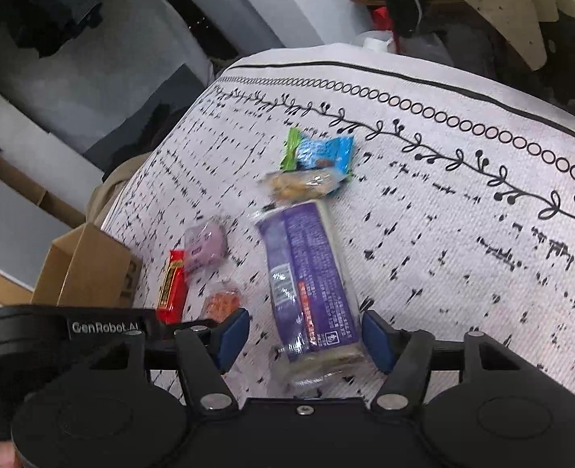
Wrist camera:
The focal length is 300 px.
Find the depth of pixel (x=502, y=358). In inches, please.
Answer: Roughly 2.5 in from the viewpoint.
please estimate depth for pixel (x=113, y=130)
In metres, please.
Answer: Maybe 1.607 m.
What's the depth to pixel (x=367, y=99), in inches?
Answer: Roughly 8.9 in from the viewpoint.
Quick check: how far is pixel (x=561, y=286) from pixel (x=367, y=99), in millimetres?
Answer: ~199 mm
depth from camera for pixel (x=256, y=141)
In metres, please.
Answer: Looks like 0.305 m.
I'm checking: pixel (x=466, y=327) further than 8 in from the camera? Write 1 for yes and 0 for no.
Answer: 0
